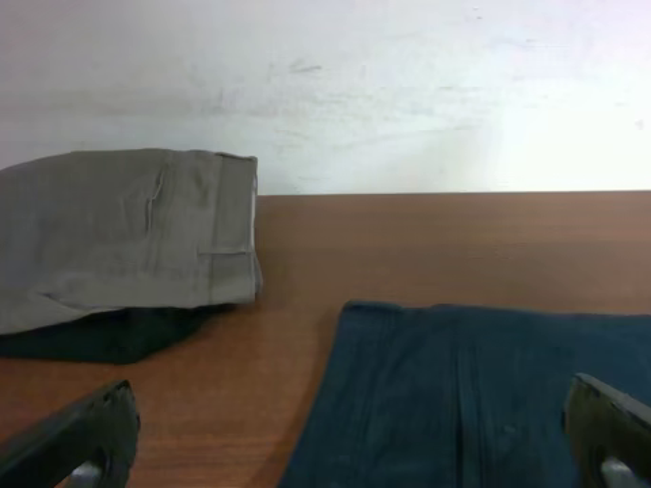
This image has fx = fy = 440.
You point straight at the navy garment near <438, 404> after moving 5.9 cm to the right and 16.4 cm down.
